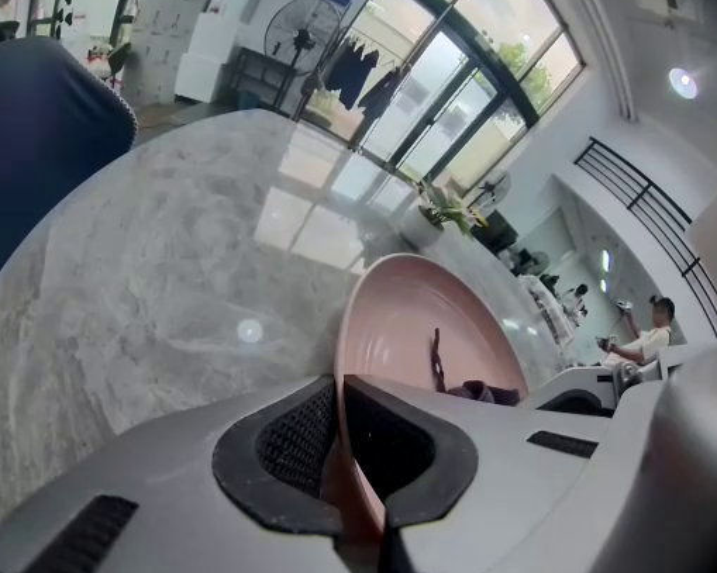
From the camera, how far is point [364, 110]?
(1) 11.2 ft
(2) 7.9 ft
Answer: (2) 7.9 ft
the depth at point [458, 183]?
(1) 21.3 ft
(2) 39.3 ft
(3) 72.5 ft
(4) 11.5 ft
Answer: (4) 11.5 ft
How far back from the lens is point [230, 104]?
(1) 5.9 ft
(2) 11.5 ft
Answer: (1) 5.9 ft
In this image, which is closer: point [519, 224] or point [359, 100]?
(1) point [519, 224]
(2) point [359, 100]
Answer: (2) point [359, 100]
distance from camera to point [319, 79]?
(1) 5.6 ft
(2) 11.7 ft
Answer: (1) 5.6 ft
